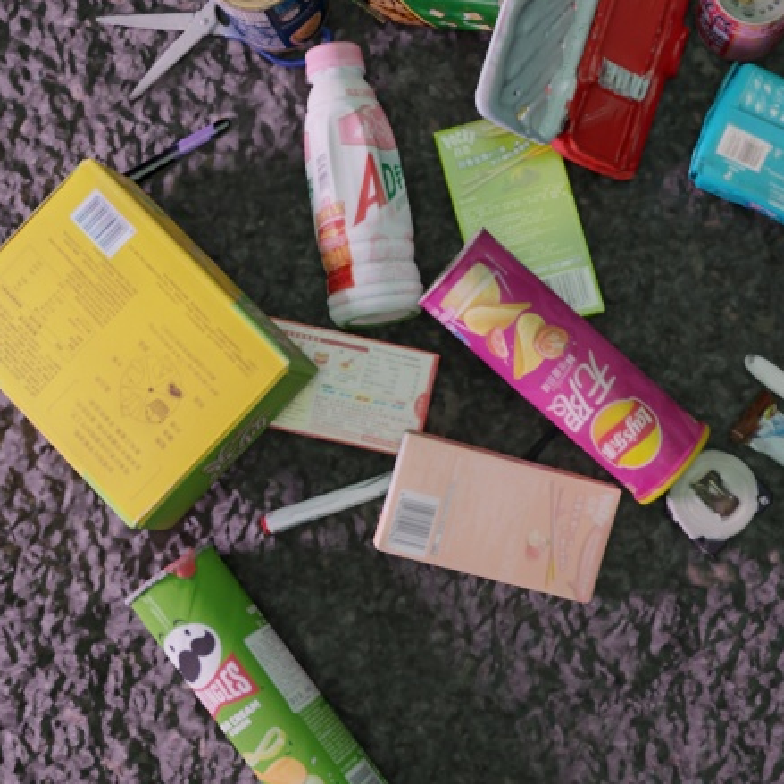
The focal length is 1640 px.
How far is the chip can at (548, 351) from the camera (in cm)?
111.8
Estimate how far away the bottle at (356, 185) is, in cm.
115.0
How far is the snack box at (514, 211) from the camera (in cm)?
116.7
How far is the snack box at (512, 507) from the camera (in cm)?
114.0
